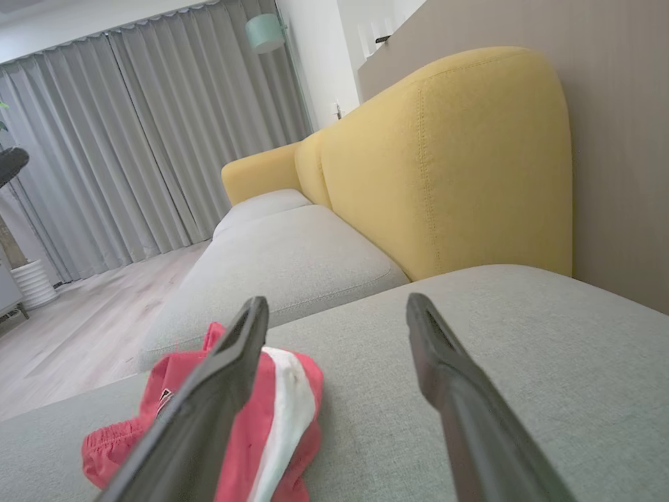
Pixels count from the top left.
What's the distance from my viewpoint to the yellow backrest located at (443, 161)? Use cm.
Maybe 58.5cm.
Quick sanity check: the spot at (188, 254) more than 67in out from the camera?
yes
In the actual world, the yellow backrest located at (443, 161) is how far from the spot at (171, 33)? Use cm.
356.3cm or so.
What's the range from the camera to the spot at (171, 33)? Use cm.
It's roughly 318.3cm from the lens.
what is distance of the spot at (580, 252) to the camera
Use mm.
The camera is 679mm from the spot at (580, 252).
